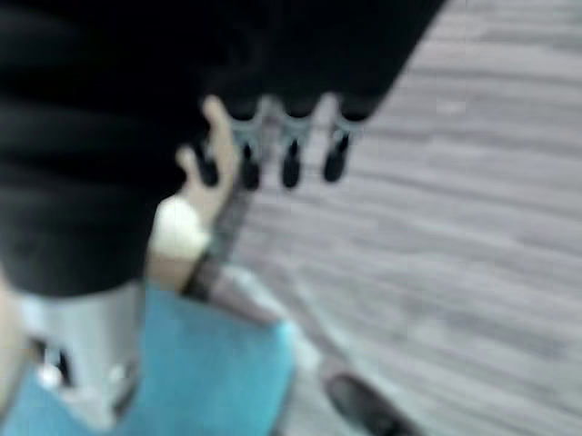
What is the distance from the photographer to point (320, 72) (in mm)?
71

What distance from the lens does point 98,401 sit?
18.9 cm

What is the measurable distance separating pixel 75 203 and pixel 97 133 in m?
0.044

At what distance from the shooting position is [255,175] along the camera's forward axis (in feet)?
0.468

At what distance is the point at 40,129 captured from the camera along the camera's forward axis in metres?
0.060

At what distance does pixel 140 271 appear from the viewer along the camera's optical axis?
0.151m

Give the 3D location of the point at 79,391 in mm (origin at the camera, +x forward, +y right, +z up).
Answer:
(183, -126, -102)

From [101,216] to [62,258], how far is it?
32mm

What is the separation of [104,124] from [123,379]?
18.4 centimetres

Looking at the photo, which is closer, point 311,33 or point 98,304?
point 311,33

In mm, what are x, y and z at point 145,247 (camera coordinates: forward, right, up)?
(141, -64, -8)

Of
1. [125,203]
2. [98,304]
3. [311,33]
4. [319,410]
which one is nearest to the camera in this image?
[311,33]

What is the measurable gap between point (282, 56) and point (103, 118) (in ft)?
0.134

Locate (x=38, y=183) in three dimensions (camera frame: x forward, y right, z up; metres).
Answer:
(0.090, -0.075, 0.015)

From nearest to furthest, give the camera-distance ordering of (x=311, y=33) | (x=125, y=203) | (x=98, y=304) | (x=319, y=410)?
(x=311, y=33) < (x=125, y=203) < (x=98, y=304) < (x=319, y=410)

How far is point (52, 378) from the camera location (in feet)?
0.566

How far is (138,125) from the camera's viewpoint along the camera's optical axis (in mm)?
69

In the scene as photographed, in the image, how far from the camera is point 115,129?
2.60 inches

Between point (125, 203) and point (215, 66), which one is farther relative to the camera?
point (125, 203)

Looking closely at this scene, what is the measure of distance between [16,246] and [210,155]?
83 mm

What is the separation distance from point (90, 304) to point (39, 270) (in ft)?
0.105

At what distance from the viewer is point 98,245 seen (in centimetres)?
12.0
